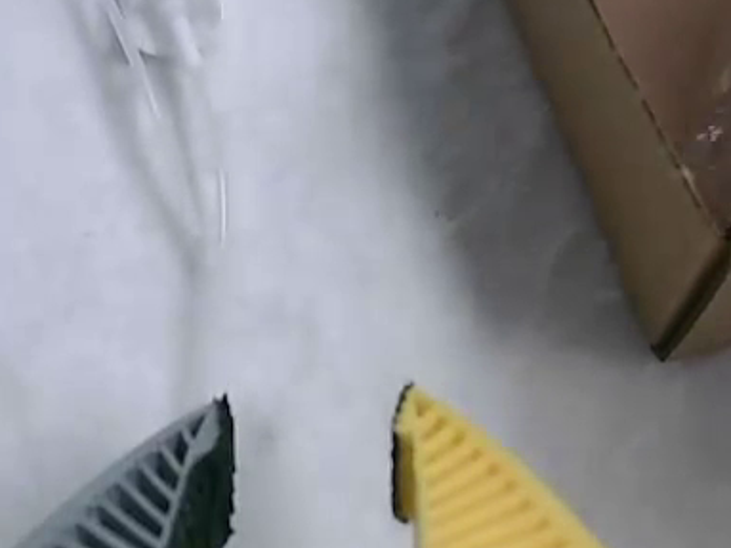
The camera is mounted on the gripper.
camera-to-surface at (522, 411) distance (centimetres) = 17.4
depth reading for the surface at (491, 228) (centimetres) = 18.7
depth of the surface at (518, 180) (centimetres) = 19.0
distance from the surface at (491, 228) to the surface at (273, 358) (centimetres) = 5.3
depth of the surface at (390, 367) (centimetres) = 17.7
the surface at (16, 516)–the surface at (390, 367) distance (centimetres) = 8.1
